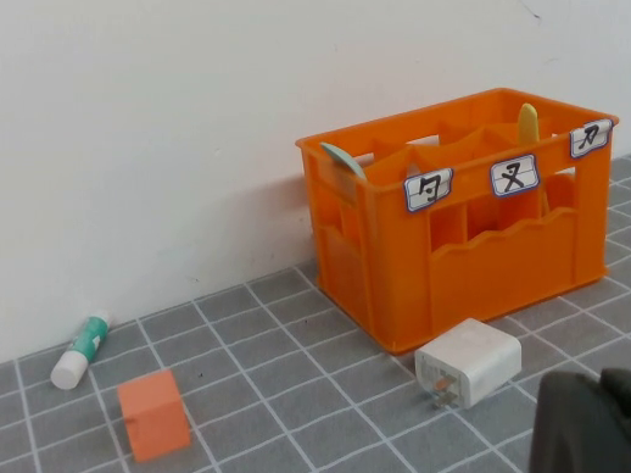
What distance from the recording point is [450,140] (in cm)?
62.3

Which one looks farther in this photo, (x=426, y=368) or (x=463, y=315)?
(x=463, y=315)

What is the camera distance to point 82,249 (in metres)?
0.59

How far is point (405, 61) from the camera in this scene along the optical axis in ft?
2.15

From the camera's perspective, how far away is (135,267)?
616 millimetres

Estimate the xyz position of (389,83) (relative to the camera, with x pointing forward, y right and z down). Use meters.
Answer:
(0.656, 0.065, -0.136)

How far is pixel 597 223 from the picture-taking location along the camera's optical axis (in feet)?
1.88

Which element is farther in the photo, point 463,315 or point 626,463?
point 463,315

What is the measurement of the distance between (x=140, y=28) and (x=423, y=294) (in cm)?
28.6

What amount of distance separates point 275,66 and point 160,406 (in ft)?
0.96

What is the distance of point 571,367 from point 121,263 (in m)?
0.36

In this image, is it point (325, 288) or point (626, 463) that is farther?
point (325, 288)

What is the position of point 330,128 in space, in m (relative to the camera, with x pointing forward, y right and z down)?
(0.646, 0.013, -0.095)

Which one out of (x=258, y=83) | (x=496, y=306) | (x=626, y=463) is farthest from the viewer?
(x=258, y=83)

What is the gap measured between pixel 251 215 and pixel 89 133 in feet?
0.51

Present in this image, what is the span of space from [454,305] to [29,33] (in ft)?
1.18

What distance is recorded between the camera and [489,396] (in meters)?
0.48

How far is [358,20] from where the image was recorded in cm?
62.2

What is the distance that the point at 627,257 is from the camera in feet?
2.02

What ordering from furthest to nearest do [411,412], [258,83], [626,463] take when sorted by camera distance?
[258,83]
[411,412]
[626,463]

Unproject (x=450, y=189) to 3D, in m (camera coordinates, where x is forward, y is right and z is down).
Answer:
(0.494, 0.090, -0.031)

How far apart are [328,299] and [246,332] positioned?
0.07 metres

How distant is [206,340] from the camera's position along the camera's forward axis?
584 mm
